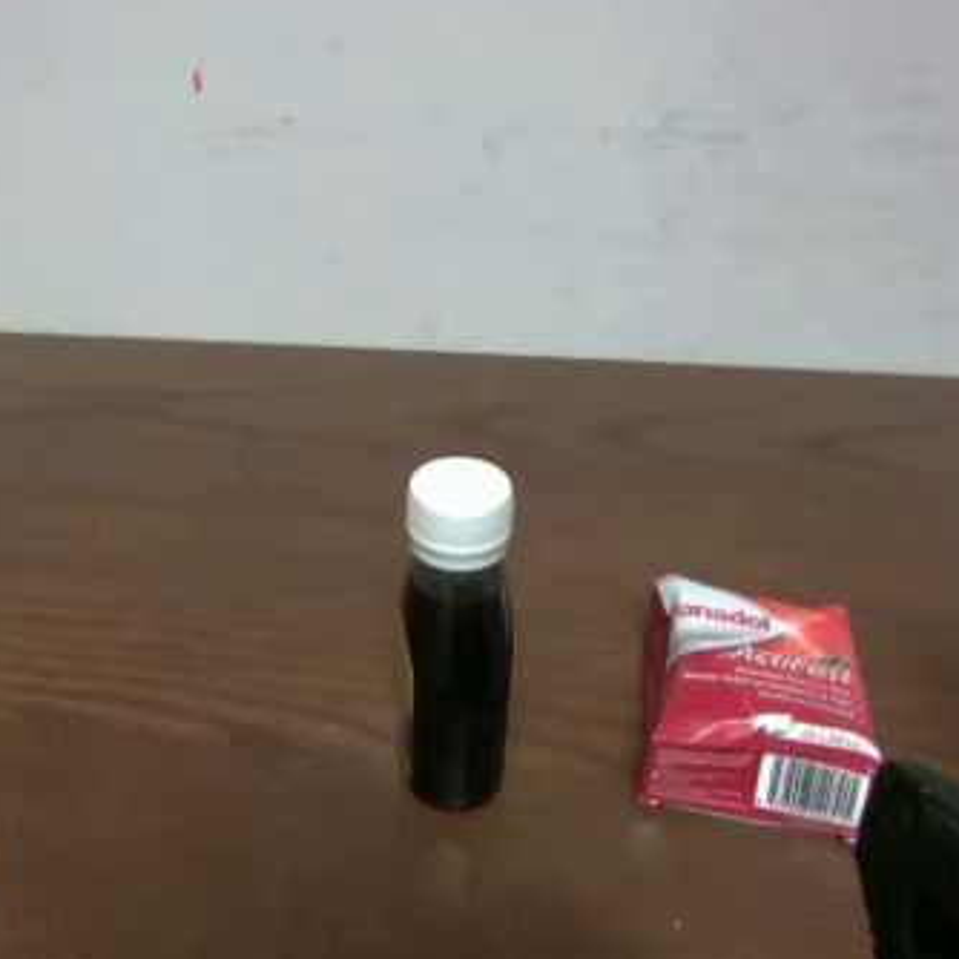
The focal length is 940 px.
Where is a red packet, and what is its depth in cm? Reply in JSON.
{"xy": [756, 704], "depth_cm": 29.0}
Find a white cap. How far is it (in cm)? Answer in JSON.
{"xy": [460, 509], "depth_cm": 25.0}
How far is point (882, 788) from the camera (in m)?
0.091
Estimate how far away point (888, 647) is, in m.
0.367
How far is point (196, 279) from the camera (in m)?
0.616
